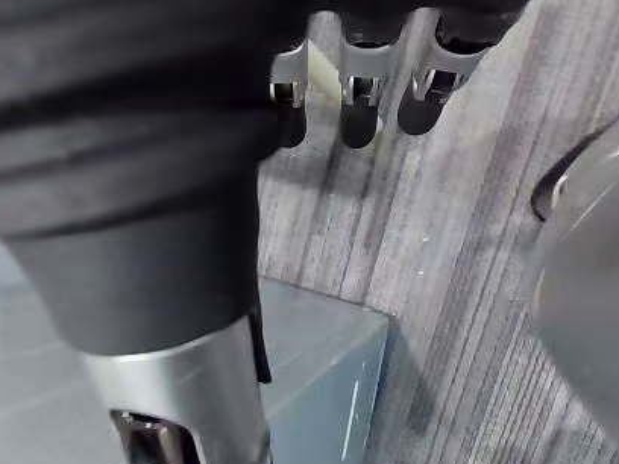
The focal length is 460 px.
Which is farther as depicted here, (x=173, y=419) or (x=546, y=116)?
(x=546, y=116)

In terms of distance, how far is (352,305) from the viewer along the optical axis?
0.570 m

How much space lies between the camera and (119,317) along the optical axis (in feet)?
0.202

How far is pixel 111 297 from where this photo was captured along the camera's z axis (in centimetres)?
6.1

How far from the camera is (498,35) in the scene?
127 millimetres

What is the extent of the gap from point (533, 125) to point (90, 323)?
0.585m

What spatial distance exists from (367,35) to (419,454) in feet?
2.007

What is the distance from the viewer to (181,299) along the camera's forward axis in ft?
0.206

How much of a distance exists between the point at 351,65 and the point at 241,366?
0.394 feet

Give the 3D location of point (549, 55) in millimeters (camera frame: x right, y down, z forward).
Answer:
(269, -198, 547)

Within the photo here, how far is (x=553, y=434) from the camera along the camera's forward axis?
56.0 cm

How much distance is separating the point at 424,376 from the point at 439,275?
0.137 meters

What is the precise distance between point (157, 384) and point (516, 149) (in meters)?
0.573

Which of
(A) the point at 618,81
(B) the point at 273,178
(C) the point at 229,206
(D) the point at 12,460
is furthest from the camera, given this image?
(B) the point at 273,178

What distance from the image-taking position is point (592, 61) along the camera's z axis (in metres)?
0.534

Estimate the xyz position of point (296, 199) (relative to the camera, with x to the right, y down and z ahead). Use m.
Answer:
(-0.020, -0.046, 0.652)

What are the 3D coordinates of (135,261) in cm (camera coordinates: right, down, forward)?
(-2.3, 0.4, 5.9)

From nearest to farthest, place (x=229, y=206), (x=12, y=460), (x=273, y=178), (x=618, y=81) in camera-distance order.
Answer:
(x=229, y=206) → (x=12, y=460) → (x=618, y=81) → (x=273, y=178)

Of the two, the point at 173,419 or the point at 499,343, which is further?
the point at 499,343

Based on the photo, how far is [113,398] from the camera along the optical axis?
0.221 ft

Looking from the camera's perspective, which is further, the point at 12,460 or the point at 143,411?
the point at 12,460

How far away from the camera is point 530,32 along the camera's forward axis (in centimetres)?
55.3
